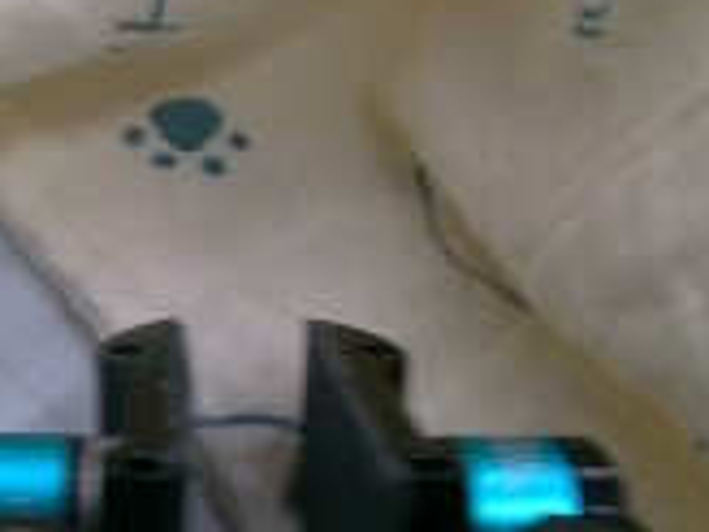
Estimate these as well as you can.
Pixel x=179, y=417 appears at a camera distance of 8.1 centimeters.
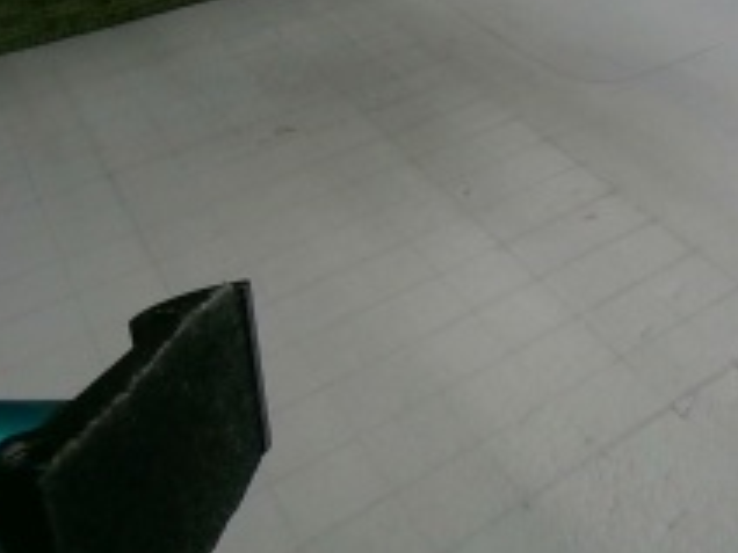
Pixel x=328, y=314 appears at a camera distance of 23.0 centimeters.
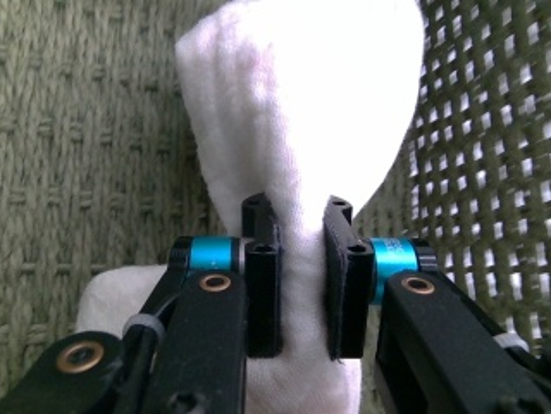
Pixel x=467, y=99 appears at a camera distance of 18.3 centimeters.
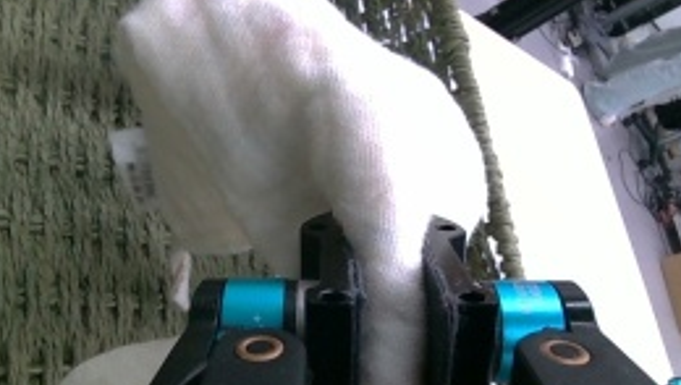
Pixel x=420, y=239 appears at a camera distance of 9.5 centimeters.
